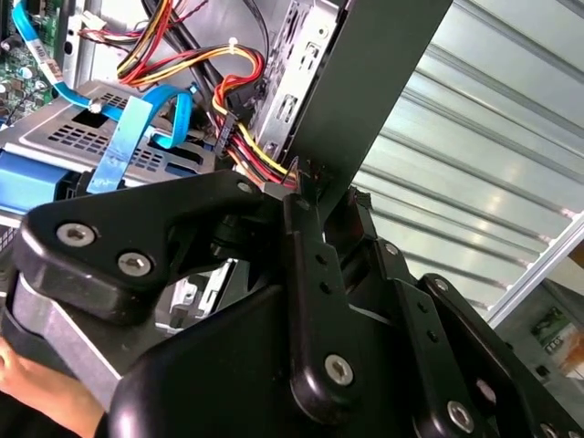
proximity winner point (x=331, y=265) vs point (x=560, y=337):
point (x=331, y=265)
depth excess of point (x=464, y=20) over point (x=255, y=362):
24 cm
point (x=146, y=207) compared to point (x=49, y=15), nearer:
point (x=146, y=207)
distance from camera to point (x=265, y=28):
26 cm
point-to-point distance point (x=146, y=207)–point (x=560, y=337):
246 cm
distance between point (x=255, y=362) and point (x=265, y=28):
25 cm
